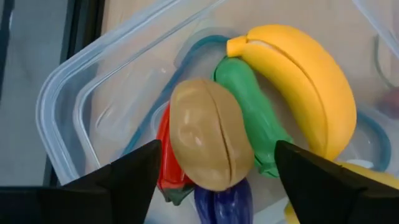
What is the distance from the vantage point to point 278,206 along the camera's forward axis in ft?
0.48

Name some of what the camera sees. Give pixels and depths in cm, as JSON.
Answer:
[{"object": "yellow banana", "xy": [305, 93], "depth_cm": 11.4}, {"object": "red pepper", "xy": [167, 164], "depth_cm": 12.0}, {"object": "green cucumber", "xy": [256, 125], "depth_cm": 11.4}, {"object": "tupperware", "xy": [75, 100], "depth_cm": 17.7}]

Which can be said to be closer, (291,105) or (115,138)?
(291,105)

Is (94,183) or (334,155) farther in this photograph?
(334,155)

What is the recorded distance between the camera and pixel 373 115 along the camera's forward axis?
14.7 centimetres

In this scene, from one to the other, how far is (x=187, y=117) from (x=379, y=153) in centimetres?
14.2

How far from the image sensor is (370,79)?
0.488ft

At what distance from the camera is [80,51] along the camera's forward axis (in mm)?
179

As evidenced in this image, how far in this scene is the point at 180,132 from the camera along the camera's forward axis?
0.329 ft

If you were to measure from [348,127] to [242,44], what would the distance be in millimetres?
77

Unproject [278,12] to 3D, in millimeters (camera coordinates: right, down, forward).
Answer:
(62, -83, 162)

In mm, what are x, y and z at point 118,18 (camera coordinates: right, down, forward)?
(-75, -86, 180)

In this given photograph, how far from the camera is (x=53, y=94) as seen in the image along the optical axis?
7.08 inches

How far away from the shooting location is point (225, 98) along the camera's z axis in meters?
0.10

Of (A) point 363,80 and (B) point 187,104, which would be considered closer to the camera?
(B) point 187,104

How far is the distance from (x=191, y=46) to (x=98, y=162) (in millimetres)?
124

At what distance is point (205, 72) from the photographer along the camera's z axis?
16.3 centimetres

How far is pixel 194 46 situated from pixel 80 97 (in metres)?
0.11
